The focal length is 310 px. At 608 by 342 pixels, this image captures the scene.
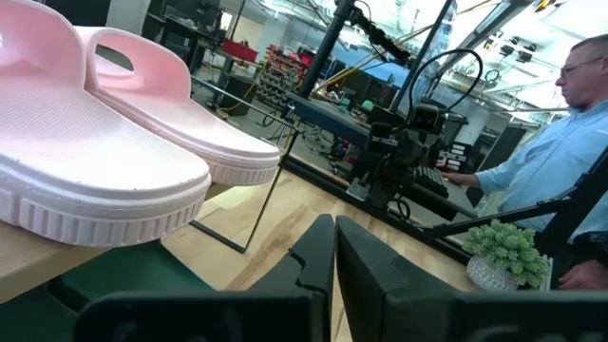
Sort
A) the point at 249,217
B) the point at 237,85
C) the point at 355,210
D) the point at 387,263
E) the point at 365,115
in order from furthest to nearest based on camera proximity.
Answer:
the point at 237,85
the point at 365,115
the point at 355,210
the point at 249,217
the point at 387,263

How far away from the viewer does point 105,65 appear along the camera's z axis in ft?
0.748

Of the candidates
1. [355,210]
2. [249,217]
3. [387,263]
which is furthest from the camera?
[355,210]

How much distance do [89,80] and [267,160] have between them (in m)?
0.127

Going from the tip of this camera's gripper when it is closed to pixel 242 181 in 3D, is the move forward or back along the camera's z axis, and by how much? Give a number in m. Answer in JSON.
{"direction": "forward", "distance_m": 0.094}

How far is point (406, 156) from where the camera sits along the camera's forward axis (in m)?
0.712

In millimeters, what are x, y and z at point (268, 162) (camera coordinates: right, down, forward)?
(-27, -8, 215)

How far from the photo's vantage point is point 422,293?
5.7 centimetres

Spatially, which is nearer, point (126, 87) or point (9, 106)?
point (9, 106)

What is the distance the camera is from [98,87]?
20.6 centimetres

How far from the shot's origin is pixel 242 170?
0.660 ft

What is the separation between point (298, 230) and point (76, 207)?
0.442m

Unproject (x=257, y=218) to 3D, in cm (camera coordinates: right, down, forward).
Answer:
(-7.6, 6.7, 47.7)

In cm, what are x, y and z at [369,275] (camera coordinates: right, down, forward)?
(1.3, 2.1, 6.6)

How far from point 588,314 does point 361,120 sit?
1.352 metres

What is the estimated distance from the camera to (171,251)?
1.209ft

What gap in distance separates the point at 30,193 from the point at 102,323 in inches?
3.96

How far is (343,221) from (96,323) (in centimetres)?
7.3

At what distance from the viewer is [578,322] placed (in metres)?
0.036

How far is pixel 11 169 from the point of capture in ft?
0.351

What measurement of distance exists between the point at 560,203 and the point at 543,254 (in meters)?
0.113

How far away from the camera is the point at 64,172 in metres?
0.111

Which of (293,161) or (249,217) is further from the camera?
(293,161)

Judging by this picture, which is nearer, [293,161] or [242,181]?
[242,181]

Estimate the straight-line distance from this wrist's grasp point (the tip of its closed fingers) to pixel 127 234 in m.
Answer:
0.077

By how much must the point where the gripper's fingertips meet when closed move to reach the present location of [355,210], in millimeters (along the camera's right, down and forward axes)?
(106, 67, 628)

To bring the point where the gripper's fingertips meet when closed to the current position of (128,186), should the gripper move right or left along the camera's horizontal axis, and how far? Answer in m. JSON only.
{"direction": "left", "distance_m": 0.075}
